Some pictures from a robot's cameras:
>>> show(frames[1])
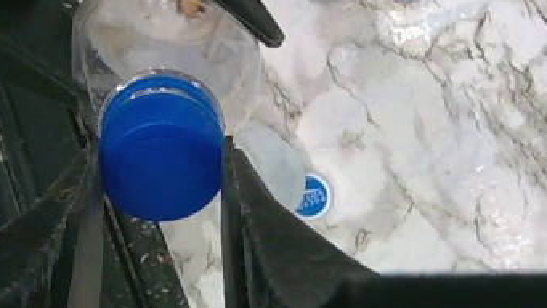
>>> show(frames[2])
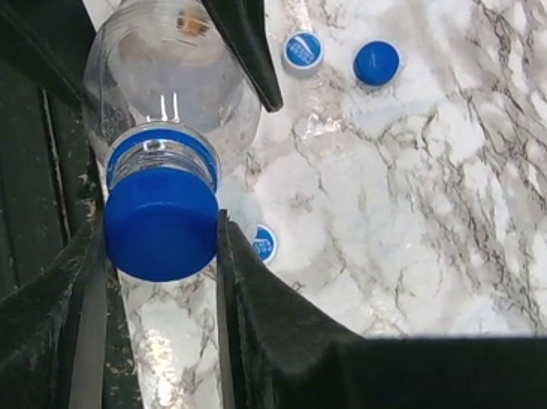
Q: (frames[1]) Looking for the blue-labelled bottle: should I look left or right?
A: left
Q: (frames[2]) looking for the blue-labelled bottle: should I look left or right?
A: left
